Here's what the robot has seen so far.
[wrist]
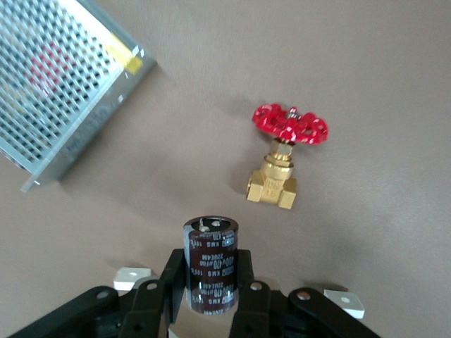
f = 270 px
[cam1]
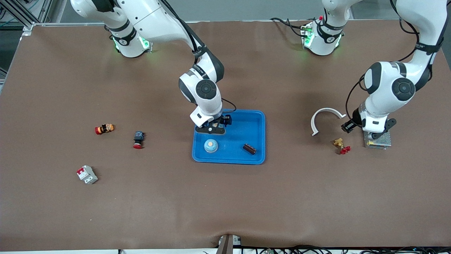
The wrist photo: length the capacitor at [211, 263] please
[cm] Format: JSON {"answer_cm": 5.2}
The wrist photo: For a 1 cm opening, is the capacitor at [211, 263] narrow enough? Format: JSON {"answer": false}
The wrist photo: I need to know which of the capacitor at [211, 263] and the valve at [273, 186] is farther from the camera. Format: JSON {"answer": "valve"}
